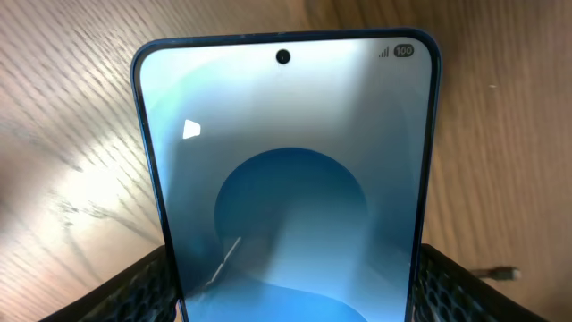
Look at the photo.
From the lens, pixel column 281, row 56 is about 2.7 inches away.
The camera sees pixel column 141, row 88 at a depth of 2.8 inches.
Pixel column 27, row 291 has a depth from the camera of 9.8 inches.
